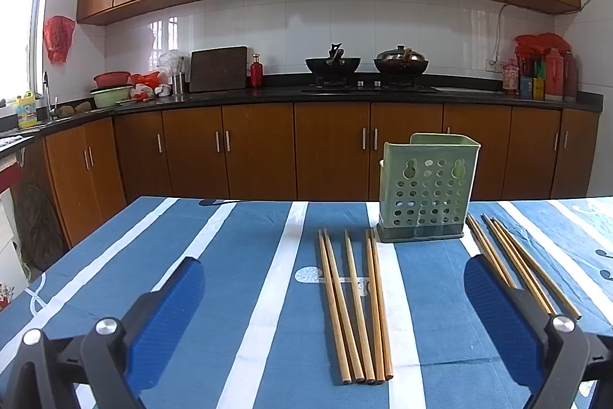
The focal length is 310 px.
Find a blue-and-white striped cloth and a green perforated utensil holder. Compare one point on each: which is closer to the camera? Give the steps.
Blue-and-white striped cloth: pixel (248, 400), depth ≈ 18.6 cm
Green perforated utensil holder: pixel (426, 175), depth ≈ 39.6 cm
Depths: 18.6 < 39.6
Closer to the camera: blue-and-white striped cloth
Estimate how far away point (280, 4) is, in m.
1.850
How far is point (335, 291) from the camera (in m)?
0.324
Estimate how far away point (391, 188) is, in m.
0.402
